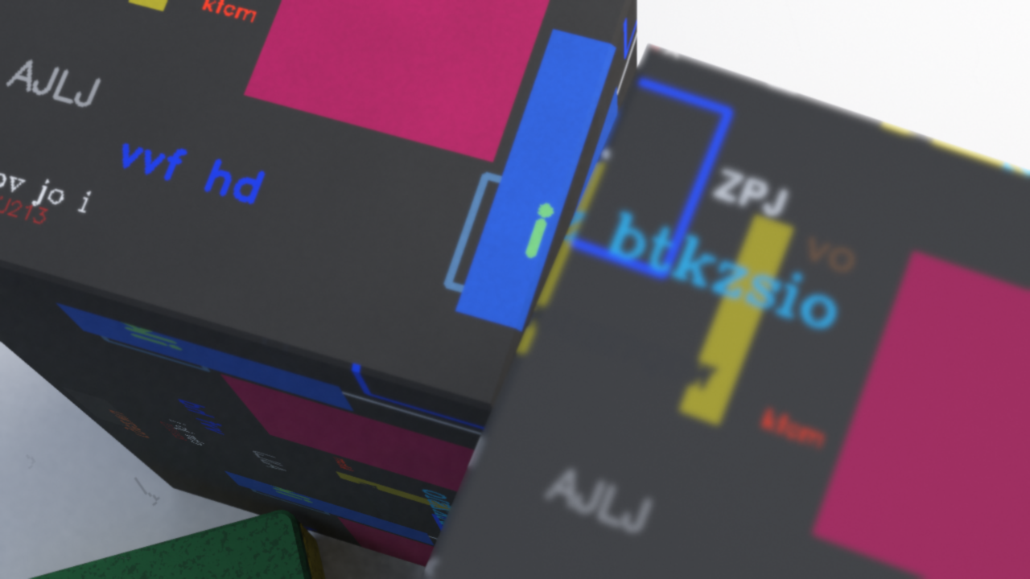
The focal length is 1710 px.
Looking at the spot at [681, 211] and the spot at [19, 422], what sits nearer the lens is the spot at [681, 211].
A straight line from the spot at [162, 562] to the spot at [19, 422] would be 6.6 centimeters long.
The camera is separated from the spot at [887, 574] by 13.3 centimeters.
The range from the camera to the spot at [431, 404] is 23.3 centimeters.
The extra depth of the spot at [162, 562] over the spot at [441, 462] is 9.7 centimeters.
In this image, the depth of the spot at [784, 5] is roughly 43.1 centimeters.
The spot at [431, 404] and the spot at [784, 5] are 23.1 centimeters apart.
The straight-line distance between the spot at [887, 574] and the spot at [441, 462] is 14.2 centimeters.
